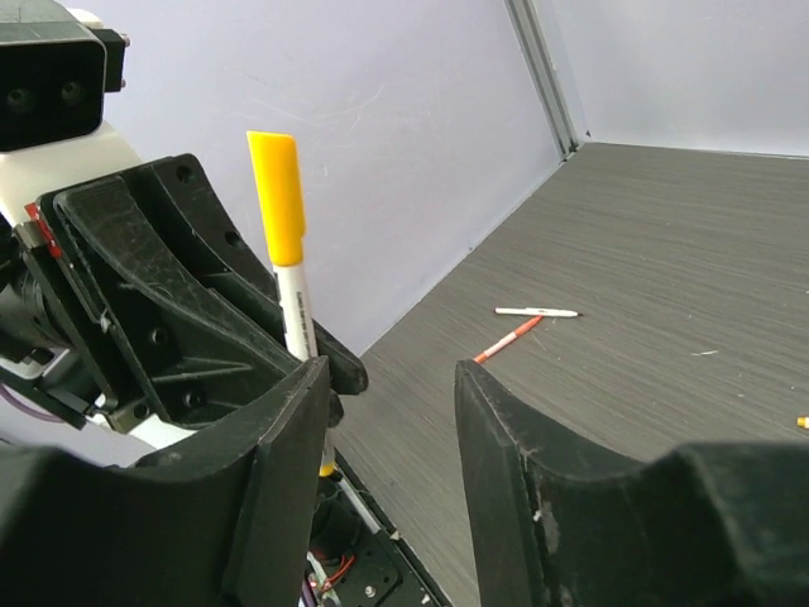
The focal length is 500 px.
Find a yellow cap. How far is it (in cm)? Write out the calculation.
Location: (273, 152)
Endpoints: (270, 133), (292, 264)
Apparent span = √((292 - 270)² + (264 - 133)²) = 133 px
Actual span ≈ 3.9 cm
Distance from the camera = focal length × actual span / apparent span = 500 × 3.9 / 133 = 14.7 cm
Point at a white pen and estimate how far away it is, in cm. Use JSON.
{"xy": [549, 312], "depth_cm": 67.8}
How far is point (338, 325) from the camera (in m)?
0.862
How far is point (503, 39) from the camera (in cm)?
83.7
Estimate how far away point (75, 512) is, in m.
0.039
